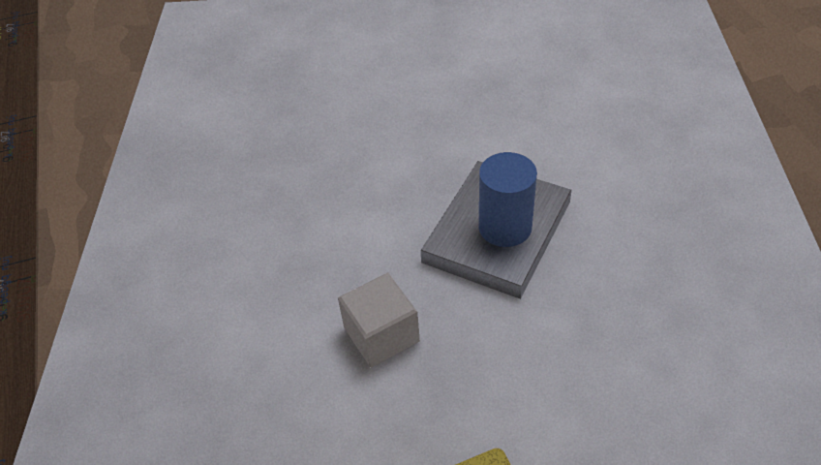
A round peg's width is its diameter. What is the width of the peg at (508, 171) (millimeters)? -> 29 mm
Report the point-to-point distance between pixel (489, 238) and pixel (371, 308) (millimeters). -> 82 mm
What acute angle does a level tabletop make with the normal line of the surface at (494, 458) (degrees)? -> 90°
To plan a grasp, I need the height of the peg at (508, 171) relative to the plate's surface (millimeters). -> 42 mm
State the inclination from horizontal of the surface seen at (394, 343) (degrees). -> 90°
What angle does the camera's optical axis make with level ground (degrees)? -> 49°
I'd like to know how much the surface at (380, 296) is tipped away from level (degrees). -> 0°
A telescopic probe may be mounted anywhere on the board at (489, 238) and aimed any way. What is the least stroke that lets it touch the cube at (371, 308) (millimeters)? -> 31 mm
